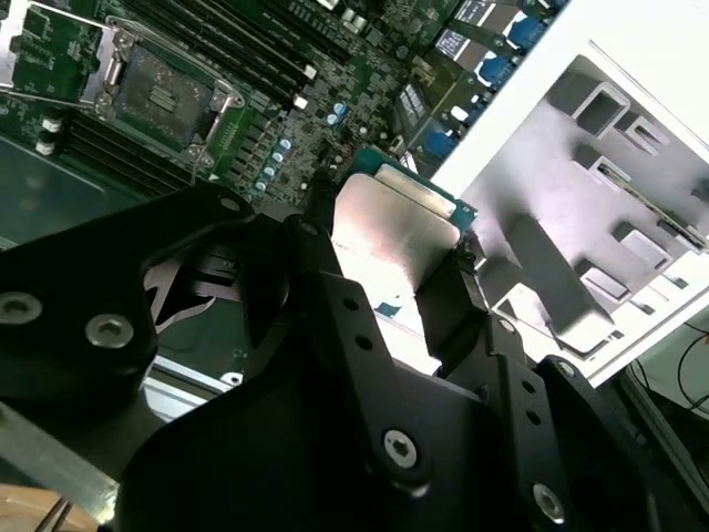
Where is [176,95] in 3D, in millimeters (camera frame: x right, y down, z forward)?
(-129, -123, 320)

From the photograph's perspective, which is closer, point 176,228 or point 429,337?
point 176,228

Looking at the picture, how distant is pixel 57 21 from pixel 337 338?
34.6cm

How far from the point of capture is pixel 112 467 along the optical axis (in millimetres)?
57

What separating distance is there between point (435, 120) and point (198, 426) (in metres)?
0.201

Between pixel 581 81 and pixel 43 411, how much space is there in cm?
35.9

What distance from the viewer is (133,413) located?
6.4cm

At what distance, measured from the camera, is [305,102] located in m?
0.307

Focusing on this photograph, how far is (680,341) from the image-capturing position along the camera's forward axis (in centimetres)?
140.5

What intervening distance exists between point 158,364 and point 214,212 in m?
0.195

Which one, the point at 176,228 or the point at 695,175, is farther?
the point at 695,175

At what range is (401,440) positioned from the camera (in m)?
0.064

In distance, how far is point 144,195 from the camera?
363 mm

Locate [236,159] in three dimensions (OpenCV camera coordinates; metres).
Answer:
(-0.091, -0.082, 0.343)

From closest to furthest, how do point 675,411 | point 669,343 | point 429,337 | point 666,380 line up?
1. point 429,337
2. point 669,343
3. point 666,380
4. point 675,411

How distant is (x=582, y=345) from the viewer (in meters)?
0.285

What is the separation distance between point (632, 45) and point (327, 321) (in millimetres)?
363

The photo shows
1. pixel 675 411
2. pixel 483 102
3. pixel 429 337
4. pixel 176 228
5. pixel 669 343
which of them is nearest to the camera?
pixel 176 228

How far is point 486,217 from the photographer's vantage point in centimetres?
39.3

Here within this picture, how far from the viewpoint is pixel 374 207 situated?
137 mm

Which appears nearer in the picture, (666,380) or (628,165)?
(628,165)

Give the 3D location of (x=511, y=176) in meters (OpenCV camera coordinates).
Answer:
(0.135, -0.074, 0.372)

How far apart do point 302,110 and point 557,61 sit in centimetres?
19.8
